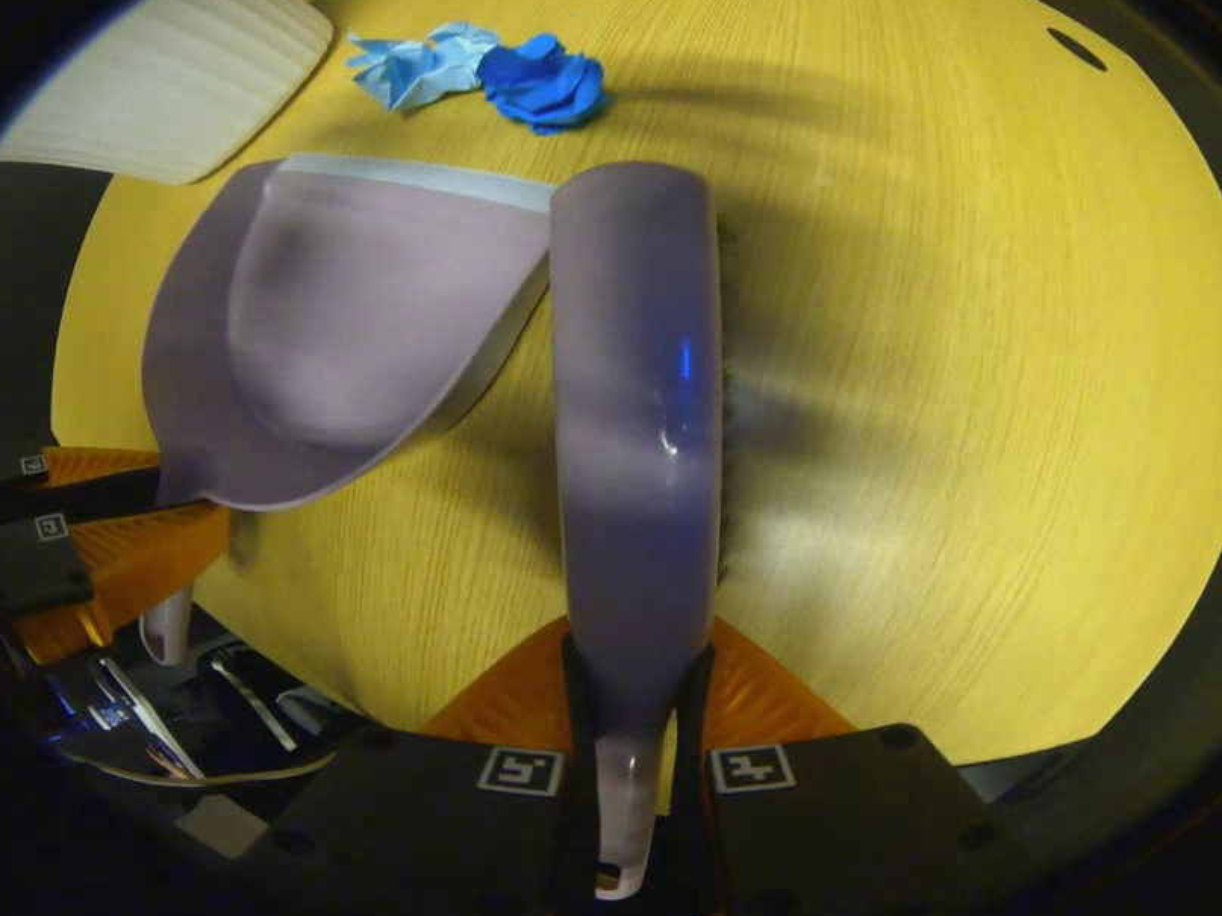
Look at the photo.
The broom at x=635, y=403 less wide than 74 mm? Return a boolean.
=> true
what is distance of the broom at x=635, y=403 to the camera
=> The broom at x=635, y=403 sits 10 cm from the camera.
